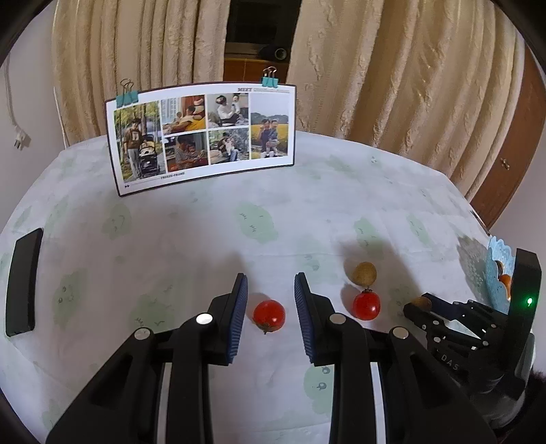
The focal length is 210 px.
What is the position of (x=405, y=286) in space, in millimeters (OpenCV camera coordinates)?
(168, 76, 214)

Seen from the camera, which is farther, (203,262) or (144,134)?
(144,134)

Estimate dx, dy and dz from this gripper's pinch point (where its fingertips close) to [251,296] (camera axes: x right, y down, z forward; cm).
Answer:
(-1.7, 3.1, 5.7)

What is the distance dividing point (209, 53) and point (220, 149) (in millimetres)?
357

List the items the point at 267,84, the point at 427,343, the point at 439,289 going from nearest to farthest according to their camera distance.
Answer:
the point at 427,343, the point at 439,289, the point at 267,84

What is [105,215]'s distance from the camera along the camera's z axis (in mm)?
221

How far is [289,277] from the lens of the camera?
20.7cm

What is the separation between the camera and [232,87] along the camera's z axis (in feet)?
0.826

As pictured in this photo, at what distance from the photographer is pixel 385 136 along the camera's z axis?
0.675 metres

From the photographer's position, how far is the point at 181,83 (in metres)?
0.428

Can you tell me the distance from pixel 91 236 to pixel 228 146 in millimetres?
233

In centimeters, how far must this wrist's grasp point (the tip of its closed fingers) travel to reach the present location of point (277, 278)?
7.7

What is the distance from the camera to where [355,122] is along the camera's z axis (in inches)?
25.72

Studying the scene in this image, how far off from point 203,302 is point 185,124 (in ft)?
0.755

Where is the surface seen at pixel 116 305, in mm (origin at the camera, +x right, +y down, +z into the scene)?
(-148, 77, 150)

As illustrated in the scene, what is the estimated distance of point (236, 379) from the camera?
0.131 m

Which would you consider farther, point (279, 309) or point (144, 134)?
point (144, 134)

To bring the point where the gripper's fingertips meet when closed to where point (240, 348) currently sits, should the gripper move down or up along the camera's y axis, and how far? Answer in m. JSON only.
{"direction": "down", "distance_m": 0.066}

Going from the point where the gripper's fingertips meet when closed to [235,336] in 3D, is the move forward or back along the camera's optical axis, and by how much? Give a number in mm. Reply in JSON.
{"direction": "back", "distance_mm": 55}

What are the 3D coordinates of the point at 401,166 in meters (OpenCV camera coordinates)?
(0.338, -0.154, 0.451)

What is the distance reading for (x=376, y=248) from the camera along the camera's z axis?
253 millimetres

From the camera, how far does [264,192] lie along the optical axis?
0.968ft

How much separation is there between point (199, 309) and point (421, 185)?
0.529m

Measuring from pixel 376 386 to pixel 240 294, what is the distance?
0.162 metres

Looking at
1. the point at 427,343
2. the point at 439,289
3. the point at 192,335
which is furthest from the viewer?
the point at 439,289

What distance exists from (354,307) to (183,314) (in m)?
0.158

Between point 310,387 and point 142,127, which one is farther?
point 142,127
